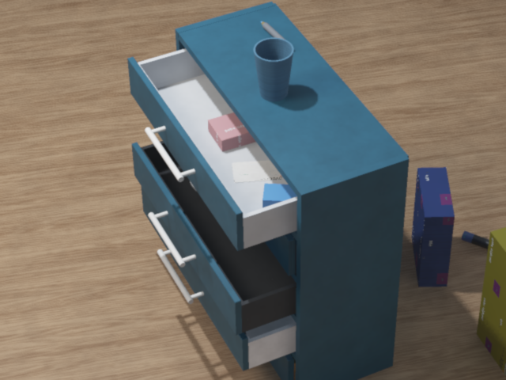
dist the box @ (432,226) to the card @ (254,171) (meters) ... 0.5
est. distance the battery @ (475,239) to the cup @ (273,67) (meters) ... 0.8
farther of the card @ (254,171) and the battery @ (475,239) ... battery
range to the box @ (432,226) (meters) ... 2.8
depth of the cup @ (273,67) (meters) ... 2.5
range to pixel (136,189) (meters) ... 3.1
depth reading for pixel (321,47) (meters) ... 3.5
